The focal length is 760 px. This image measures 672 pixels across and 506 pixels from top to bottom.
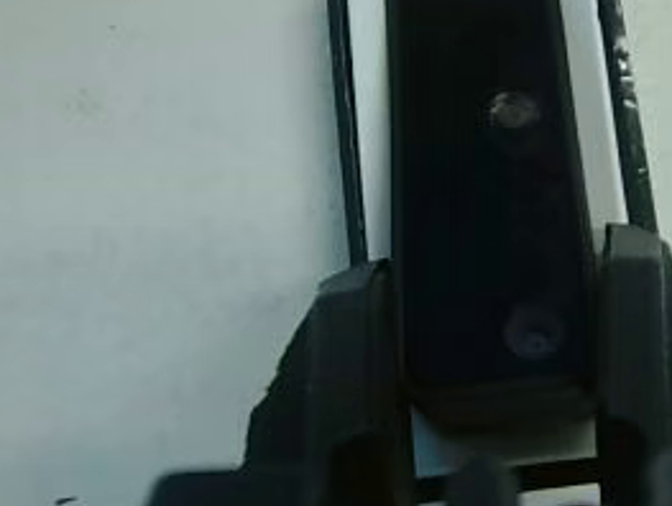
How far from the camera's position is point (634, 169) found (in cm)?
11.0

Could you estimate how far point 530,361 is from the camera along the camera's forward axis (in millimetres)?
100

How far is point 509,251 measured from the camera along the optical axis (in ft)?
0.350

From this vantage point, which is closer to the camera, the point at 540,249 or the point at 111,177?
the point at 540,249

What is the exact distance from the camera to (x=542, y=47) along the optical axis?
0.116 metres

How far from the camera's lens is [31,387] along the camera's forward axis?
0.154 metres

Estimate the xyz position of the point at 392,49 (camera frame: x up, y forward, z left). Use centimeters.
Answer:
(3.3, 12.5, -0.9)

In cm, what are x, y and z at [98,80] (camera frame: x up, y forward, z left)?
(3.4, 16.6, 4.6)

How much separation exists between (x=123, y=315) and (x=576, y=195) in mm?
89

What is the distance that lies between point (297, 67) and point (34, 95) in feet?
0.174

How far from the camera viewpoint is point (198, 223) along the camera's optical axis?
15.3cm

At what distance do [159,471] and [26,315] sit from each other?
40 millimetres

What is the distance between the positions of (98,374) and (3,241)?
0.033 metres

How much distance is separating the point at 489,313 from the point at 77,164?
0.309 ft

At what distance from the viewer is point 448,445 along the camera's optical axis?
108mm

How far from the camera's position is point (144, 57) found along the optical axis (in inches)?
6.48

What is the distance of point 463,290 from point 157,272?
6.9 cm

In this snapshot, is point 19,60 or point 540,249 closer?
point 540,249

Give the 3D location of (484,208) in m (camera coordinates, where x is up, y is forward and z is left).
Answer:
(0.007, 0.110, -0.022)

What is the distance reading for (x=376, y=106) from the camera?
0.124 metres
